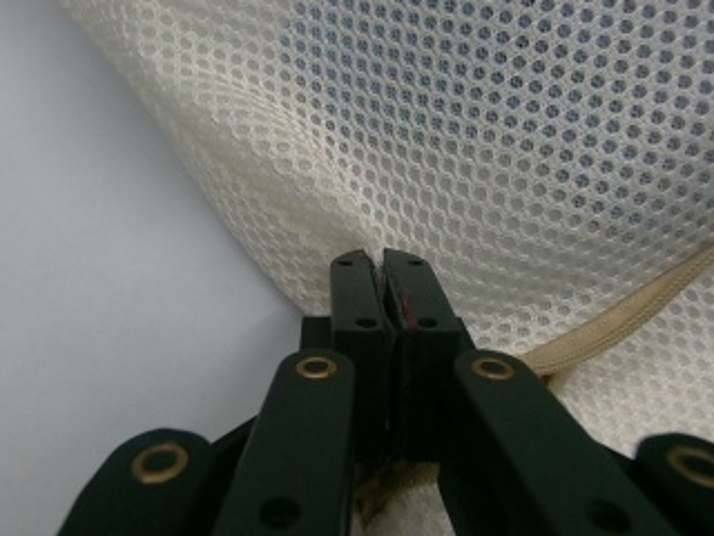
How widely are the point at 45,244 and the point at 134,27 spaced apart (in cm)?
6.4

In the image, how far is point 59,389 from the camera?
0.11 meters

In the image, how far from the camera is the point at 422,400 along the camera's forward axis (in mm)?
81

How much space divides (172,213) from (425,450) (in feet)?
0.31

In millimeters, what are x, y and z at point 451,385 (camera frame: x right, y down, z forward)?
(14, 18, 74)

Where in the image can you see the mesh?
(547,135)

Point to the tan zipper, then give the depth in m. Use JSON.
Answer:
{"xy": [659, 291], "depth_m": 0.126}

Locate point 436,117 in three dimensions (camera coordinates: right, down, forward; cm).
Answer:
(2.0, -3.8, 12.3)

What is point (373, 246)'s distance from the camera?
4.64 inches

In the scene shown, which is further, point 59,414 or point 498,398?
point 59,414

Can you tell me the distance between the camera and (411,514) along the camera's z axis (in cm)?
8.5

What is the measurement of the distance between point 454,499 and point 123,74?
144 mm

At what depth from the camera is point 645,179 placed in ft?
0.39

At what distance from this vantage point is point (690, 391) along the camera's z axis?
12.4 centimetres

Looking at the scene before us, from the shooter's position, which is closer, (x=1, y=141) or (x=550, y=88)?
(x=550, y=88)

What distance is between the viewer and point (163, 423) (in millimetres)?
103

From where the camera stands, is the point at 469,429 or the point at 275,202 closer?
the point at 469,429

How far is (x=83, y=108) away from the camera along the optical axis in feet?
0.49

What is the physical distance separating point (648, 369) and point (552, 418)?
0.08 metres
